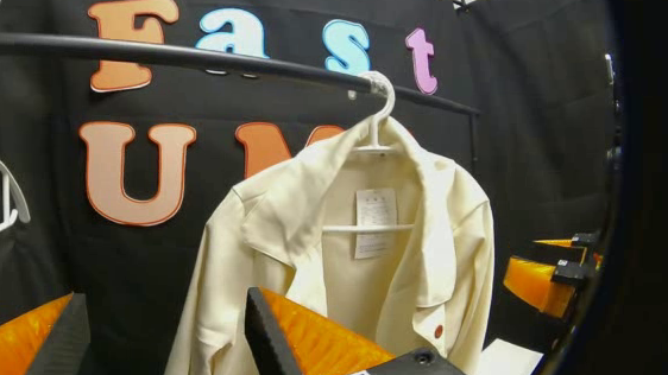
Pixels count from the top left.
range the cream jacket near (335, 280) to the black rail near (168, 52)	31.6 cm.
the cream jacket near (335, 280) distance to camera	41.7 cm.
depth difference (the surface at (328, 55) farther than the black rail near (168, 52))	84.7 cm.
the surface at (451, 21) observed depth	135.2 cm.
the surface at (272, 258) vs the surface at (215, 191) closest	The surface at (272, 258).
